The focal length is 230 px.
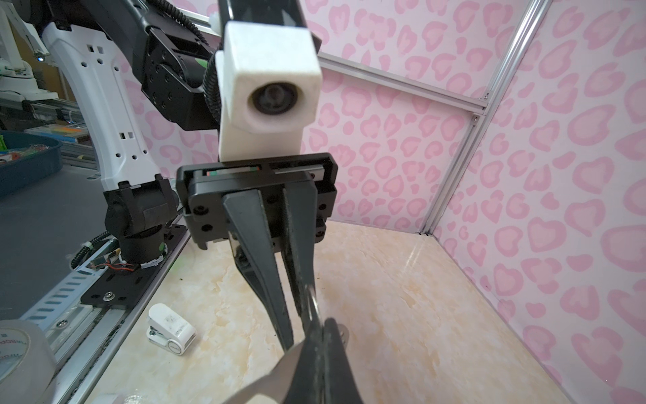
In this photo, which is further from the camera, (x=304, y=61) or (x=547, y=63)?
(x=547, y=63)

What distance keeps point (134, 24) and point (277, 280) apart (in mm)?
264

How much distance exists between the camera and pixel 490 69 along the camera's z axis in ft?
2.062

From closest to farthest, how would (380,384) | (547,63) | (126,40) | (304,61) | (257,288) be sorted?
(304,61), (257,288), (126,40), (380,384), (547,63)

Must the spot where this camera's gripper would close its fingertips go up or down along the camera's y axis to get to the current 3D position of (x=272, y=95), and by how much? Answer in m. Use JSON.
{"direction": "up", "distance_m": 0.090}

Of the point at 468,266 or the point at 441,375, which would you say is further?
the point at 468,266

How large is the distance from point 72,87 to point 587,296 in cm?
86.9

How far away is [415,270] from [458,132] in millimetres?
421

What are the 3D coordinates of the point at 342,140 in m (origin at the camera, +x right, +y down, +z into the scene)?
(0.065, -0.177, 0.682)

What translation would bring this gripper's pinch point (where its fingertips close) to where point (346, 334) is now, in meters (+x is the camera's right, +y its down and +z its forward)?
(0.046, 0.161, 0.296)

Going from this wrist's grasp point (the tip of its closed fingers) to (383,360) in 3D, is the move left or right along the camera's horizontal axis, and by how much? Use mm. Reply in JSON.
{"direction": "right", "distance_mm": 103}

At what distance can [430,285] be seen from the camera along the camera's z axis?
0.550 metres

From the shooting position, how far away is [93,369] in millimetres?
273

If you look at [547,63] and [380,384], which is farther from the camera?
[547,63]

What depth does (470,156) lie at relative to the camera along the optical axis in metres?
0.700

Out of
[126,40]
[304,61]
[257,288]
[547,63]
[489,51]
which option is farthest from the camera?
[489,51]

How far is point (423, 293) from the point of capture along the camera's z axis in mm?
523

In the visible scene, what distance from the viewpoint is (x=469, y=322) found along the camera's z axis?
0.479 metres

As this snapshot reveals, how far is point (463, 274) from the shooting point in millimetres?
622

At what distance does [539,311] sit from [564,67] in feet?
1.659

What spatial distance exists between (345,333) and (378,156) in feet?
1.614

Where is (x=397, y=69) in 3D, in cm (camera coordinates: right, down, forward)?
(20.8, -33.9, 61.3)

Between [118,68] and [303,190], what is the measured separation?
0.371m

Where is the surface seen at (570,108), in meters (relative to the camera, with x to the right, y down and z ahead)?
(0.533, -0.190, 0.481)

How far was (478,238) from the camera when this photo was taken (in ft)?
2.094

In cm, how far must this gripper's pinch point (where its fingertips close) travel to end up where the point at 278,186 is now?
7.7

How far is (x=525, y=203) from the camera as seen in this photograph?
0.537 m
